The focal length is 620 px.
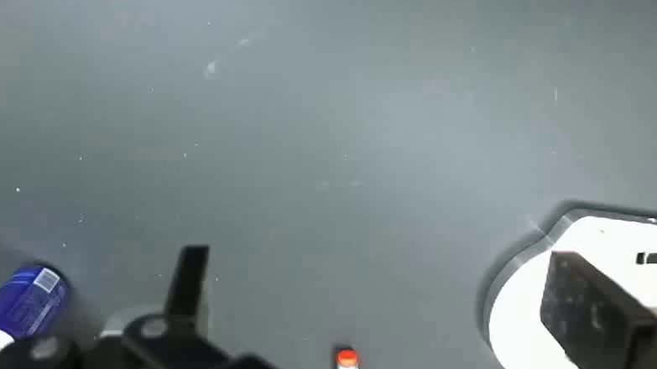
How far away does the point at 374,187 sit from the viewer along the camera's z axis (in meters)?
0.512

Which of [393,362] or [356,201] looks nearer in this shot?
[356,201]

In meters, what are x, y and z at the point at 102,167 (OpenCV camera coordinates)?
(-0.183, -0.014, 0.485)

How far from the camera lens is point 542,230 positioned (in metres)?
0.537

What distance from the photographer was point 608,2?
478 millimetres

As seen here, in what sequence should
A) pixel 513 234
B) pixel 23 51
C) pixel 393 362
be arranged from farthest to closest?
pixel 393 362, pixel 513 234, pixel 23 51

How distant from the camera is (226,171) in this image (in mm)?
495

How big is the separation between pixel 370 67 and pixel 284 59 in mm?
66

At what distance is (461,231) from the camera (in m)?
0.531

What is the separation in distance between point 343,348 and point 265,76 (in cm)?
25.6

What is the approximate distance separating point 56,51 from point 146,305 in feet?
0.748

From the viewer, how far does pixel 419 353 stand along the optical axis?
56.9 cm

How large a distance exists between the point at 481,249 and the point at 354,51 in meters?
0.202

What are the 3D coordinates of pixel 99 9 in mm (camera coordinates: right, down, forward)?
(-170, -130, 444)

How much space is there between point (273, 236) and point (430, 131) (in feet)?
0.504

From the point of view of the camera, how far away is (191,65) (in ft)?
1.524

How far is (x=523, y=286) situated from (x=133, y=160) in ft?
1.100

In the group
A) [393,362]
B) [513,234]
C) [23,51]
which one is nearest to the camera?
[23,51]

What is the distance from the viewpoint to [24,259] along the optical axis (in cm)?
50.5

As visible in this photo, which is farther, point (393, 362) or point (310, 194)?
point (393, 362)

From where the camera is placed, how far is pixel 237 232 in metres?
0.514

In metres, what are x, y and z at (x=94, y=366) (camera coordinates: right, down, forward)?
(-0.043, 0.033, 0.108)
